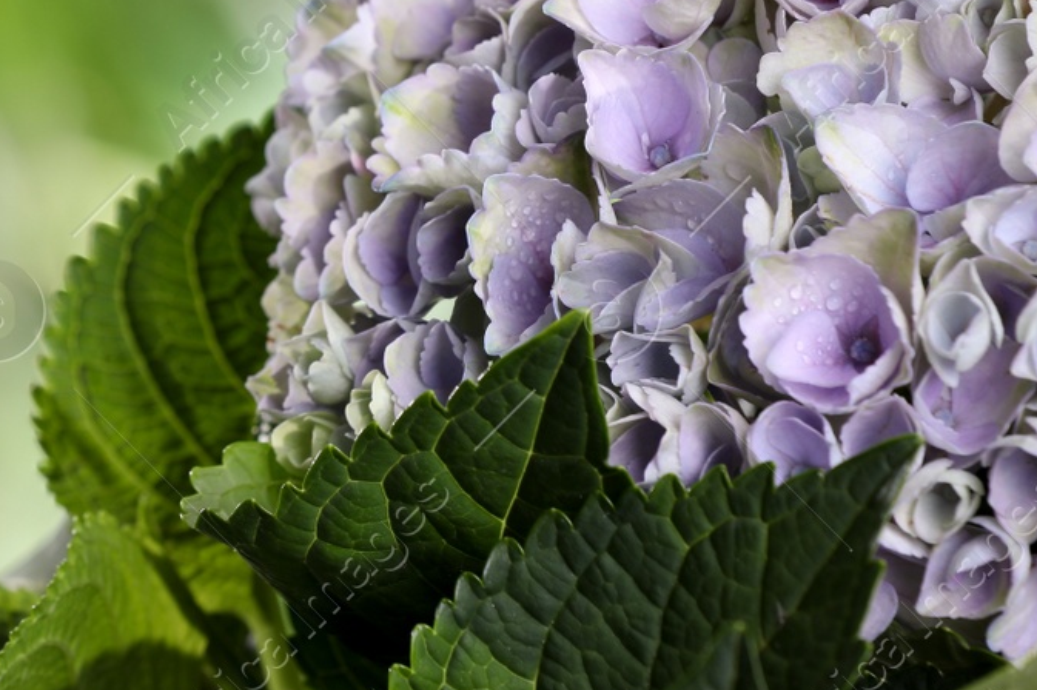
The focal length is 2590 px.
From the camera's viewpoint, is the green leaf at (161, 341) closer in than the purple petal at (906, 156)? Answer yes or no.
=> No.
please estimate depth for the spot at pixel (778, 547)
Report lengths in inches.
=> Approx. 11.2 inches.
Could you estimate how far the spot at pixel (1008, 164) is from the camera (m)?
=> Approx. 0.296 metres.
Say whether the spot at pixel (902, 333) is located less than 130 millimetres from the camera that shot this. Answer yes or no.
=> No.
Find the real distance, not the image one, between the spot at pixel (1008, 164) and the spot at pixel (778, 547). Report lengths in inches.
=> Approx. 2.0 inches.
